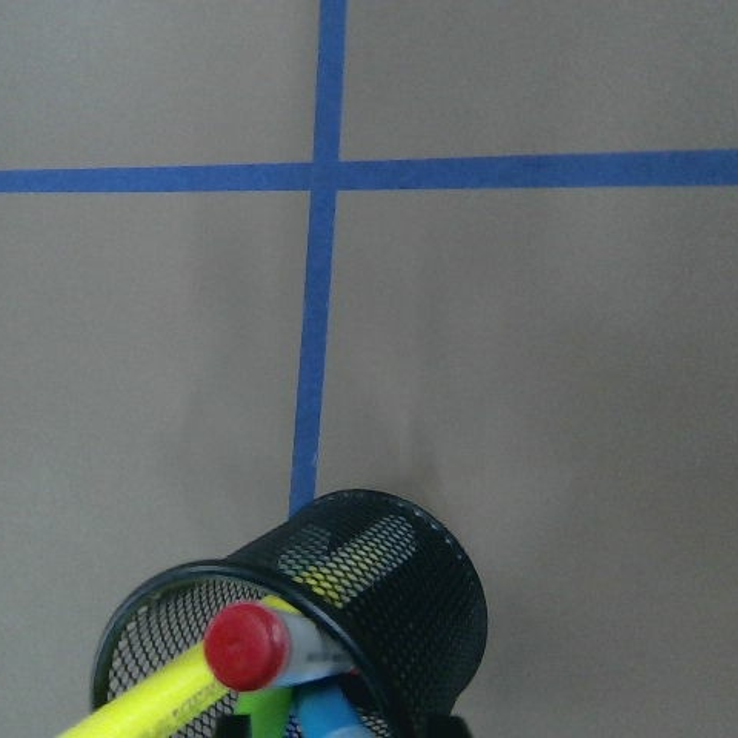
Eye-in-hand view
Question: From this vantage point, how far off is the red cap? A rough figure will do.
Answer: 135 mm

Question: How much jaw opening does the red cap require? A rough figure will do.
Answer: 17 mm

